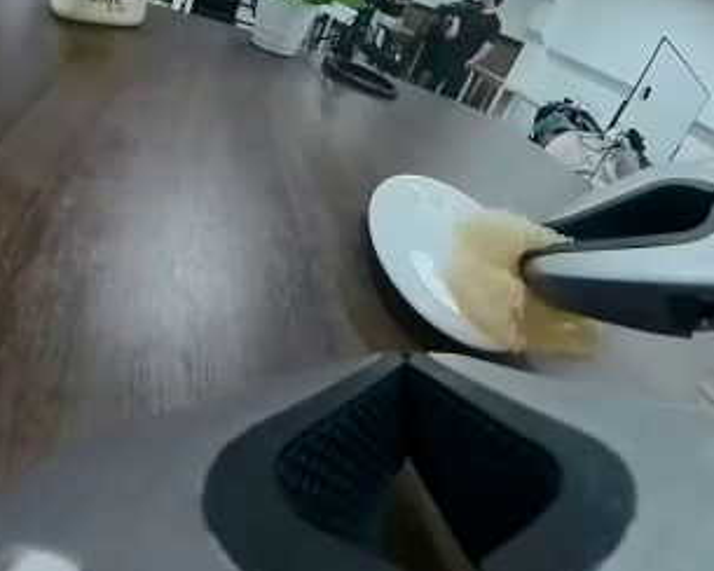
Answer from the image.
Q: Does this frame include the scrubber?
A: yes
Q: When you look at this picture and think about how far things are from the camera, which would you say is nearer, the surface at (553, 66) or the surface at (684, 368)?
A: surface at (684, 368)
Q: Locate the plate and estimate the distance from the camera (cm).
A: (413, 242), 21.8 cm
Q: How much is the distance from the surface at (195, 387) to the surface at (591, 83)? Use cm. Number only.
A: 482.4
